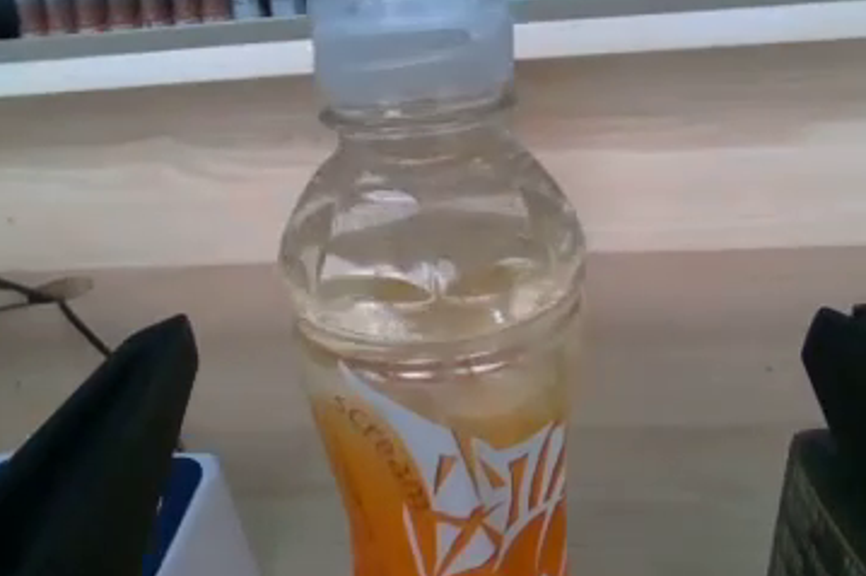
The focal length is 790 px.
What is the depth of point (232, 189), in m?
0.566
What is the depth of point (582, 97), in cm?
48.4
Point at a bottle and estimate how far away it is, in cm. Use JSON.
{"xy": [433, 249], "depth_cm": 15.8}
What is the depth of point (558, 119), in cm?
49.3
